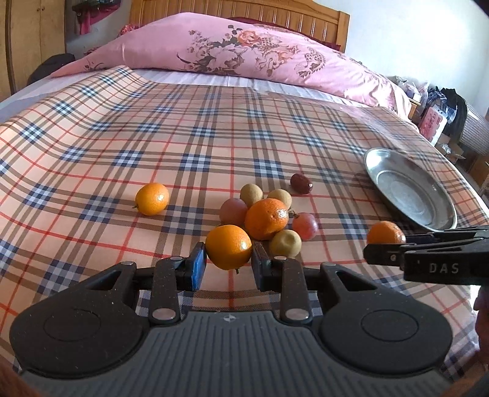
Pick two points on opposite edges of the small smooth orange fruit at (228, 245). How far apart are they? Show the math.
Real span ≈ 2.9 cm
Opposite edges: (224, 225), (233, 269)
Span in pixels = √((233 - 224)² + (269 - 225)²) = 45 px
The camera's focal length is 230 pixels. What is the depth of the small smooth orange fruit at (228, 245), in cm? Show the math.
Distance = focal length × real span / span in pixels = 230 × 2.9 / 45 = 14.8 cm
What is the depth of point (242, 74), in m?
0.752
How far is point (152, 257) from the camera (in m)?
0.189
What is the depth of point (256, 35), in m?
0.744
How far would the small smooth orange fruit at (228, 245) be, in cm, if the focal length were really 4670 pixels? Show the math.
Distance = focal length × real span / span in pixels = 4670 × 2.9 / 45 = 301.0 cm
